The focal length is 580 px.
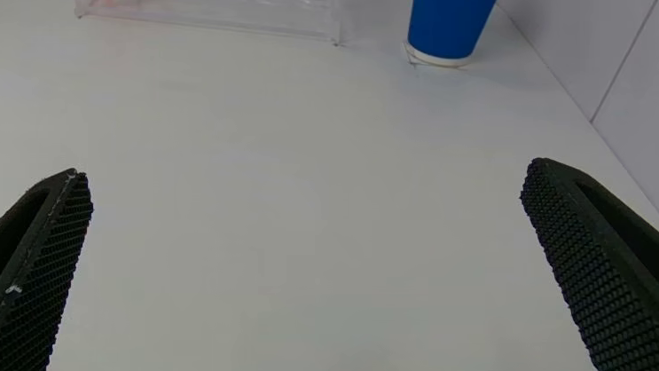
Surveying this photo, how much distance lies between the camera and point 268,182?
34.7cm

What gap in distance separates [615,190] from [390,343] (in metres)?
0.227

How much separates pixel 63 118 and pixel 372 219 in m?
0.211

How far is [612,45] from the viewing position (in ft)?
1.540

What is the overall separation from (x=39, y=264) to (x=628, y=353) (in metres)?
0.096

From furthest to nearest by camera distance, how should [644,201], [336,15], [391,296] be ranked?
[336,15]
[644,201]
[391,296]

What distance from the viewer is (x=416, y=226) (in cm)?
33.9

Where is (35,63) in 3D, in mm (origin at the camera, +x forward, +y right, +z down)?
(415, -221, -92)

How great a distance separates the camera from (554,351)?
282mm

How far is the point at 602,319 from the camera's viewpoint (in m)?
0.101

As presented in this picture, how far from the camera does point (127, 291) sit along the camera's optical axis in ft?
0.857

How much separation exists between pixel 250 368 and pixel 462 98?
1.025 ft

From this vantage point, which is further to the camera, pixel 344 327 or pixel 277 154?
pixel 277 154

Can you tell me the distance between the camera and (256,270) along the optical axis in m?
0.289

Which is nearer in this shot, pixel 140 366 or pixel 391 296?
pixel 140 366

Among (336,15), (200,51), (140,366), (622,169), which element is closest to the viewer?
(140,366)

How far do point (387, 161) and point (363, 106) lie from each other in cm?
7.1

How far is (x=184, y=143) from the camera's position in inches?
14.35

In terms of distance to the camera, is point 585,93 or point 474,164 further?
point 585,93

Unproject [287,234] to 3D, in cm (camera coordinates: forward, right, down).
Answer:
(31.4, -2.4, 2.7)

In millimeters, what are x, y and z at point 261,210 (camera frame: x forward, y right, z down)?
(325, -39, 14)

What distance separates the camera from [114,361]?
9.07 inches

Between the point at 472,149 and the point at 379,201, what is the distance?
102 millimetres
